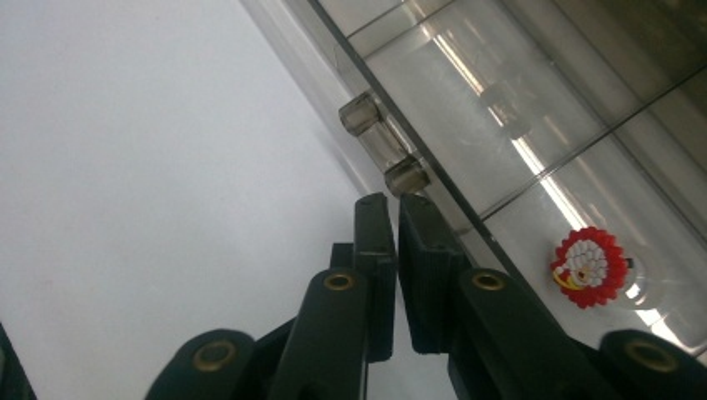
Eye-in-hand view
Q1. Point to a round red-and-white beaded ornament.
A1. (x=587, y=269)

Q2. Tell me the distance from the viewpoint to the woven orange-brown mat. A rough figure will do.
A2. not in frame

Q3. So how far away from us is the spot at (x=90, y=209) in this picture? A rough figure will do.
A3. 13 centimetres

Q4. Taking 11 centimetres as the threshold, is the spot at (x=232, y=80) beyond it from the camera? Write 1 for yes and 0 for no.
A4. 1

